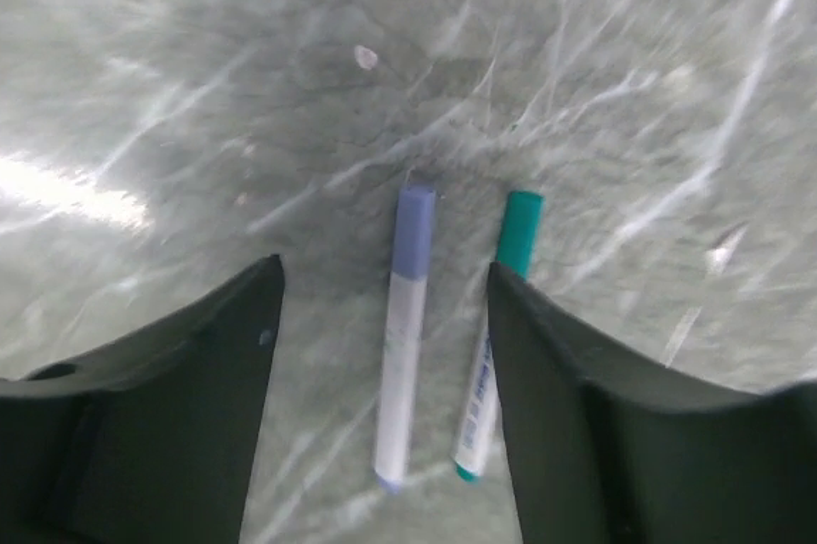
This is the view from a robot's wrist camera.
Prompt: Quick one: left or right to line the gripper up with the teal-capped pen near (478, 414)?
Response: Right

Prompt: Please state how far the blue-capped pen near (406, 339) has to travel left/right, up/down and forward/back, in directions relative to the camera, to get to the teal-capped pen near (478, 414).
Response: Right 2.9 cm, down 3.6 cm, forward 2.0 cm

